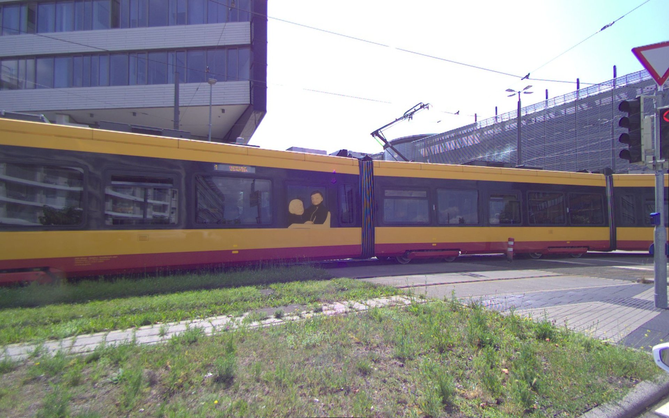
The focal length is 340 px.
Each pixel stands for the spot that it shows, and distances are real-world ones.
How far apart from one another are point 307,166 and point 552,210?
12.9m

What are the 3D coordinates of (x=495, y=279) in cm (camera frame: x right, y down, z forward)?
(359, 149, 778)

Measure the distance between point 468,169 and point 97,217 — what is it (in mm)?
11098

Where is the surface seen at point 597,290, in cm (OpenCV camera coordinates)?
(511, 149, 674)

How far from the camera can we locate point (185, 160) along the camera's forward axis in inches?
321

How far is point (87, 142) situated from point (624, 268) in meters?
14.1

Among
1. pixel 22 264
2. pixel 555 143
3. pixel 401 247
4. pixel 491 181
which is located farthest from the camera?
pixel 555 143

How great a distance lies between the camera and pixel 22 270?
6586 millimetres

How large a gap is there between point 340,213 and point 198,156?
4188mm

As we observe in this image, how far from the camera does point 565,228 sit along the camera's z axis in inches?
524

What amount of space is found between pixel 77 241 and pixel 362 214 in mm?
7163

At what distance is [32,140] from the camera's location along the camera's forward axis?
678 cm

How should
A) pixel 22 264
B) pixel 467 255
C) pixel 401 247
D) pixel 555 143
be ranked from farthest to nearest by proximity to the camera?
1. pixel 555 143
2. pixel 467 255
3. pixel 401 247
4. pixel 22 264

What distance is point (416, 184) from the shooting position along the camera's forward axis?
1149cm

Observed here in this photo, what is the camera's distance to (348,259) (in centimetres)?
1165

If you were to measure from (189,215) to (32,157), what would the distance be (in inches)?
143

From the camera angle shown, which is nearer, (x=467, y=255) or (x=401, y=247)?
(x=401, y=247)

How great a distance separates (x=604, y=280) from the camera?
7883mm

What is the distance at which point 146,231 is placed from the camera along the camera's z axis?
7667 mm

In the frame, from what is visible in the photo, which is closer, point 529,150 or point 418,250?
point 418,250

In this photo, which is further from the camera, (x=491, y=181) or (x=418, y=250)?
(x=491, y=181)

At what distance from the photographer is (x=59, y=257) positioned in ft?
22.6

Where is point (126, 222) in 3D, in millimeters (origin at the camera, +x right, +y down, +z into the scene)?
(-4607, 224, 7497)
